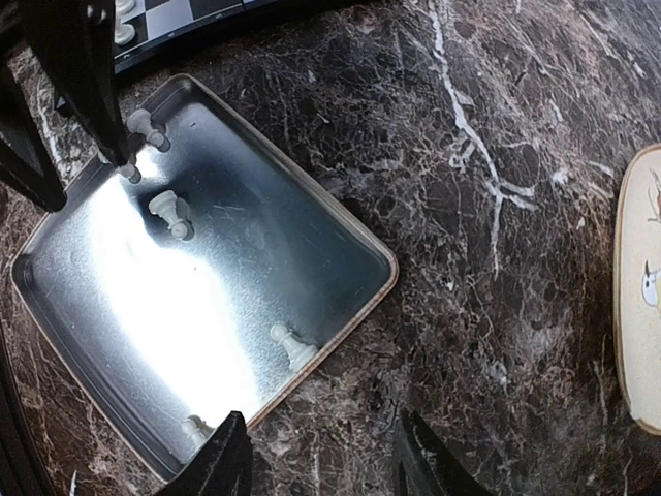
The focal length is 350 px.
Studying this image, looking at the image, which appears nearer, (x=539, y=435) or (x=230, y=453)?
(x=230, y=453)

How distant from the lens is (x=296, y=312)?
169 millimetres

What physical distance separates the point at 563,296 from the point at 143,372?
0.24 metres

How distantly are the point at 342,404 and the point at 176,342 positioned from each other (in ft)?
0.30

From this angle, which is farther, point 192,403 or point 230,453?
point 192,403

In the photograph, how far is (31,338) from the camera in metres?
0.17

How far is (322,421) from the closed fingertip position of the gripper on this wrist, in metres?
0.08

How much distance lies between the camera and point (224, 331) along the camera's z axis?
0.17 metres

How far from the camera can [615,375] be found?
15.9cm

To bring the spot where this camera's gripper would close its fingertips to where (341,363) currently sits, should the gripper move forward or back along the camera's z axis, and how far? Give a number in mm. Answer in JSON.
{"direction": "forward", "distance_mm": 73}

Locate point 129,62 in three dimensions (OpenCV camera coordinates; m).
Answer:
(-0.119, -0.116, 0.178)

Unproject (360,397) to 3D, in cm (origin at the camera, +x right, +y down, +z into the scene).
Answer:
(2.0, 7.3, 16.4)

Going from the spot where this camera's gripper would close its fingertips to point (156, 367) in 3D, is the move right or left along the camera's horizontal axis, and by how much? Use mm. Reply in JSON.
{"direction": "left", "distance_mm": 87}

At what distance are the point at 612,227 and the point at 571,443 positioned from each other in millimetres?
136

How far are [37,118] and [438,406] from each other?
0.33m

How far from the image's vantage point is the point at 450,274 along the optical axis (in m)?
0.17

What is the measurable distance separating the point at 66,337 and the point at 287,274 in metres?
0.14

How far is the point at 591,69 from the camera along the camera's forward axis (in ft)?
0.61

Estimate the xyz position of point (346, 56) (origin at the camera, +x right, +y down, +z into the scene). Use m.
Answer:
(0.015, -0.115, 0.190)

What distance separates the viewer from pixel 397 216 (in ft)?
0.58

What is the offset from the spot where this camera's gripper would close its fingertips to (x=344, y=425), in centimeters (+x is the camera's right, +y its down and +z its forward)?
(1.1, 3.6, 6.9)

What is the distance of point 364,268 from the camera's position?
0.17 meters

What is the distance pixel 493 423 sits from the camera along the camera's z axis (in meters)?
0.16

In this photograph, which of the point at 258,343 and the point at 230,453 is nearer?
the point at 230,453

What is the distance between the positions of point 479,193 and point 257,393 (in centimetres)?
15.5
